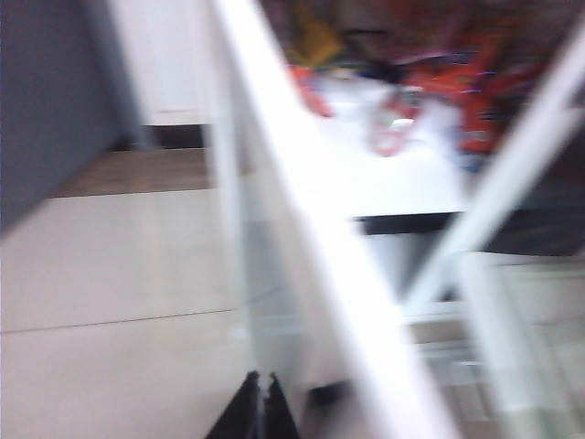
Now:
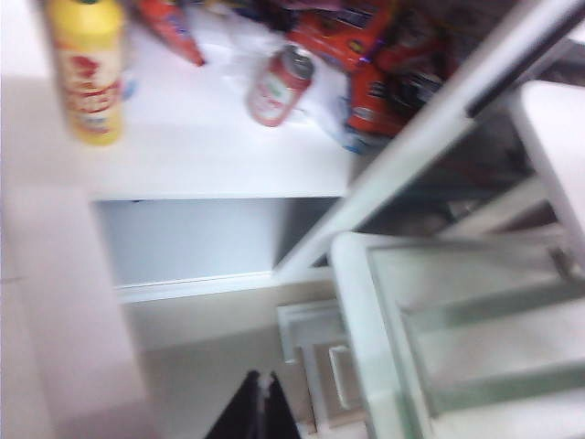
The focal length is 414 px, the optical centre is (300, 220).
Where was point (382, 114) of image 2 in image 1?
[495, 134]
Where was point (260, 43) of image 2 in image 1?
[376, 95]
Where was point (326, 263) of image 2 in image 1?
[454, 296]
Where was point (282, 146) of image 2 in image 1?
[401, 170]
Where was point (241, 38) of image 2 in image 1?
[361, 93]
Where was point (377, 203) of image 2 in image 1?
[498, 217]
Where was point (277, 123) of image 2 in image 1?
[394, 152]
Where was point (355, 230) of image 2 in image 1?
[479, 250]
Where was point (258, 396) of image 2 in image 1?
on the gripper
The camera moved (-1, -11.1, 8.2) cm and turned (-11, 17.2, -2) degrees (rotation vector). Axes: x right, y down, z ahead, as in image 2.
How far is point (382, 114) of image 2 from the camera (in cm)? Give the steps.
Same point in image 1: (495, 134)
Lens distortion: small
Corrected for the turn = (495, 134) rotated by (11, -17.2, 2) degrees = (369, 63)
Disparity in y = 63 − 114 = -51 px
Pixels from centre = 63 − 220 = -157 px
Depth = (focal length × move down − pixels from centre × move ahead) ÷ disparity = (414 × (-11.1) − (-157) × 8.2) ÷ (-51) = (-4595.4 − (-1287.4)) ÷ (-51) = -3308 ÷ (-51) = 64.9 cm
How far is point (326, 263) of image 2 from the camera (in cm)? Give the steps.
Same point in image 1: (454, 296)
Lens distortion: small
Corrected for the turn = (454, 296) rotated by (11, -17.2, 2) degrees = (320, 216)
Disparity in y = 216 − 263 = -47 px
Pixels from centre = 216 − 220 = -4 px
Depth = (focal length × move down − pixels from centre × move ahead) ÷ disparity = (414 × (-11.1) − (-4) × 8.2) ÷ (-47) = (-4595.4 − (-32.8)) ÷ (-47) = -4562.6 ÷ (-47) = 97.1 cm
